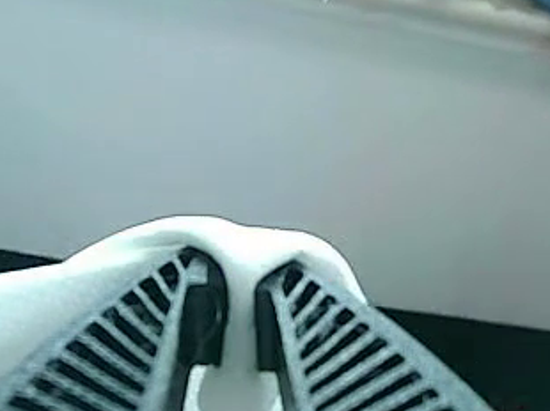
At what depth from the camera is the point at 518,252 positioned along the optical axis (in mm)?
593

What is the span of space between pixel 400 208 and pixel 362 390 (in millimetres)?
473

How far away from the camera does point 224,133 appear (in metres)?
0.520

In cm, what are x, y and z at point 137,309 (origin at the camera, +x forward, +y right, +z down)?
(12.0, -2.0, 1.5)

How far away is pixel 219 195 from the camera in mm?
560

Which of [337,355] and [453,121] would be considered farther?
[453,121]

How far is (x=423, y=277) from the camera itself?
0.611m

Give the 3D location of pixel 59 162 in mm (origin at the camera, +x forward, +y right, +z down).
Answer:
(536, -144, -29)

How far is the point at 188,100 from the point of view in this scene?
50.1 centimetres

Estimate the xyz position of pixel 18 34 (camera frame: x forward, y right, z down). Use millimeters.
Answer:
(468, -151, -101)

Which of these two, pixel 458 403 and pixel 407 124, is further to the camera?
pixel 407 124

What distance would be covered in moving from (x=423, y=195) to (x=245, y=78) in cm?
15.5

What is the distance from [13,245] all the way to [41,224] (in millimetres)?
32

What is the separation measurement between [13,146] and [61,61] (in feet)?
0.256

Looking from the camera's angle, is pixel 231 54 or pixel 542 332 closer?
pixel 231 54

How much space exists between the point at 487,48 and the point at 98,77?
235mm

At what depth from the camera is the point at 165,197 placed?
1.840 feet

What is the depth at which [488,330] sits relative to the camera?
62.5 centimetres

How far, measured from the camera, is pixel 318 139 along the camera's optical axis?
52.2cm

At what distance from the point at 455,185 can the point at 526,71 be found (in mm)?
99

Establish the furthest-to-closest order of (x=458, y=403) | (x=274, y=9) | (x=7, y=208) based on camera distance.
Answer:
(x=7, y=208) → (x=274, y=9) → (x=458, y=403)

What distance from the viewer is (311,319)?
11.7 cm

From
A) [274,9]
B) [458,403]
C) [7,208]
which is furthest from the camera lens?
[7,208]
